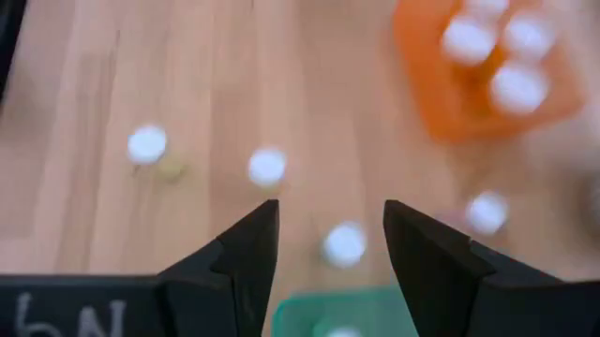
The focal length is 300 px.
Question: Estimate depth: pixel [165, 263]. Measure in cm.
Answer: 24.8 cm.

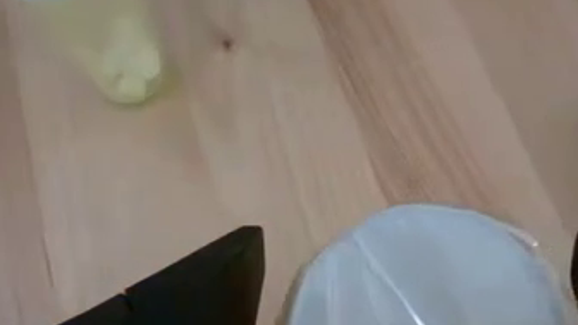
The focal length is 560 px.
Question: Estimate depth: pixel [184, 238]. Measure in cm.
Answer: 16.6 cm.

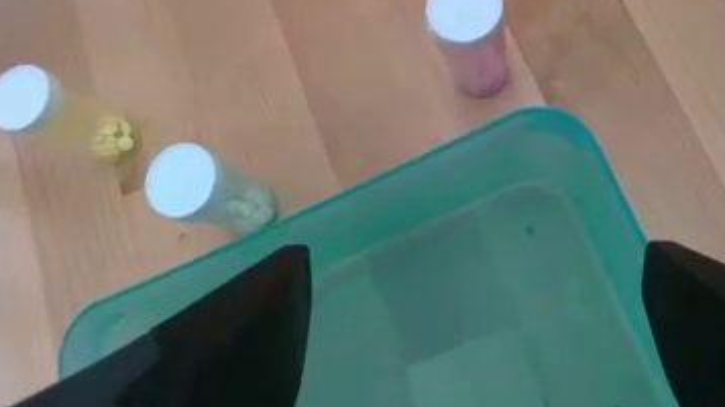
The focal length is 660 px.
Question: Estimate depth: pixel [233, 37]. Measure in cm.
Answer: 31.1 cm.

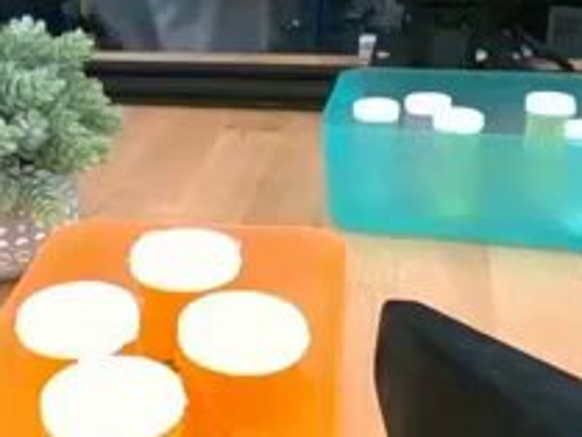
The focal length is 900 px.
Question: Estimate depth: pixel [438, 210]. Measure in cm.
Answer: 53.5 cm.

